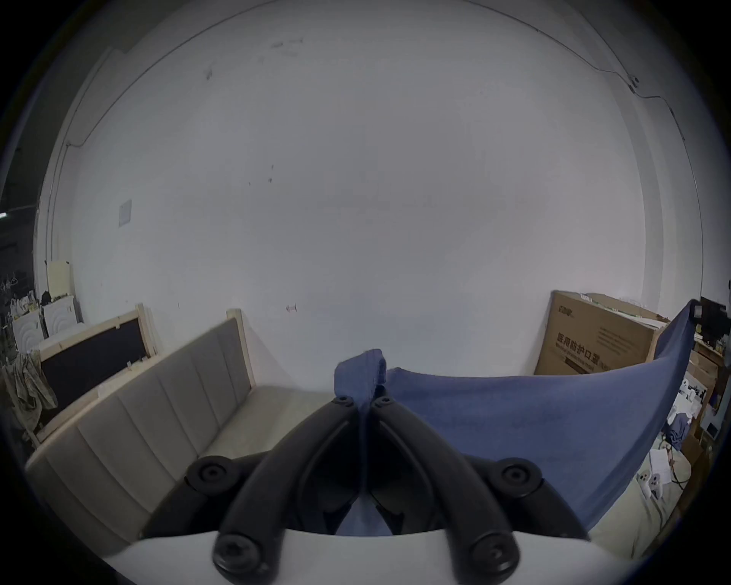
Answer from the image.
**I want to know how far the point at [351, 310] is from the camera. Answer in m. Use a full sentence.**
The distance from the camera to the point at [351, 310] is 0.885 m.

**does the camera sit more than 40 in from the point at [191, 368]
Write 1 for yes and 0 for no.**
0

